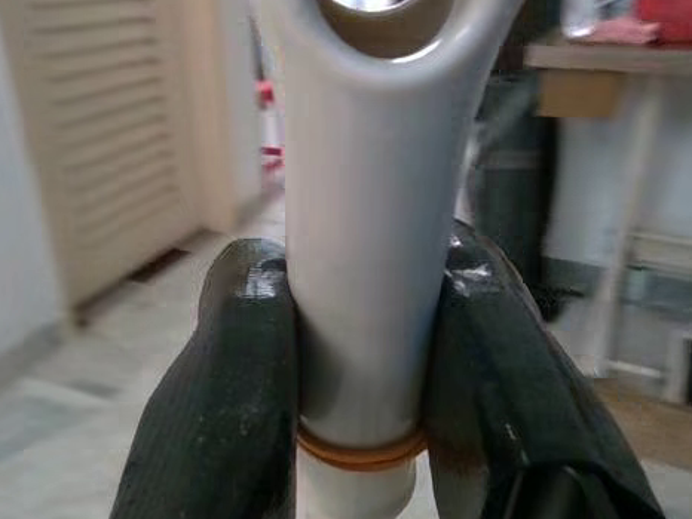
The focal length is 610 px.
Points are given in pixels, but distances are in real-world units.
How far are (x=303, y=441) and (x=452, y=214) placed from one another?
42mm

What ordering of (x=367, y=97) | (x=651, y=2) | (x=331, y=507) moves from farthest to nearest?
(x=651, y=2)
(x=331, y=507)
(x=367, y=97)

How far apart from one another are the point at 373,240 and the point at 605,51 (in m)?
1.050

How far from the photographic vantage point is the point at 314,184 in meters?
0.066

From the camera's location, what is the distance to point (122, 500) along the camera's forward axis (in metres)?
0.060

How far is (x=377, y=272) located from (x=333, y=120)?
0.019 meters

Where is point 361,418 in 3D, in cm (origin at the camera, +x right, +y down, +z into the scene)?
(0.2, 2.2, 8.6)

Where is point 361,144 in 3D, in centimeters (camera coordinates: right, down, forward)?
(0.2, -1.2, 6.2)

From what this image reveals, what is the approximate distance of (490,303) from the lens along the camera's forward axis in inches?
2.99

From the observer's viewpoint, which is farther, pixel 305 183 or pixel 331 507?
pixel 331 507

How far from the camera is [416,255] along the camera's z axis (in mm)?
71

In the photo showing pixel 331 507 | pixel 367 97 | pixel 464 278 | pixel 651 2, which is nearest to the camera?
pixel 367 97

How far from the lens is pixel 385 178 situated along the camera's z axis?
6.4 centimetres

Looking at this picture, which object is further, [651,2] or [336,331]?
[651,2]

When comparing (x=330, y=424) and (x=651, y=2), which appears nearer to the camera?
(x=330, y=424)

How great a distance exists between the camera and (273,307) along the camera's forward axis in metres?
0.073

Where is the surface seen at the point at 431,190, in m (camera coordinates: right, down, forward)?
(0.009, -0.008, 0.066)

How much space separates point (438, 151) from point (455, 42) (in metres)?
0.011

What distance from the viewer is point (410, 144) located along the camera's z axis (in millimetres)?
62

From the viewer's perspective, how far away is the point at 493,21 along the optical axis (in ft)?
0.195

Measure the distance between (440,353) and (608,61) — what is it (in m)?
1.042

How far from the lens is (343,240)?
6.9cm
